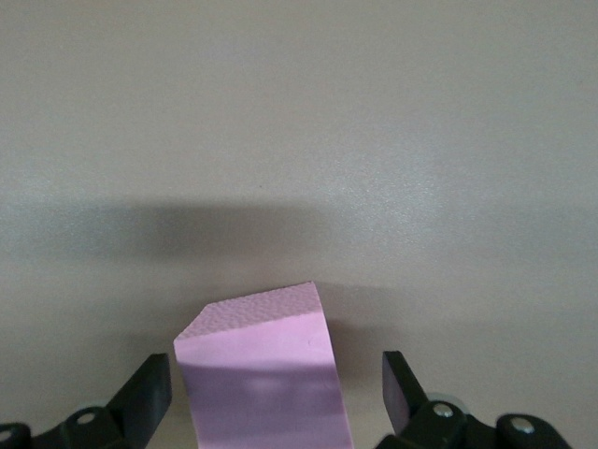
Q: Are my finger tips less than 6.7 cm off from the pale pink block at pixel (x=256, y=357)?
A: yes
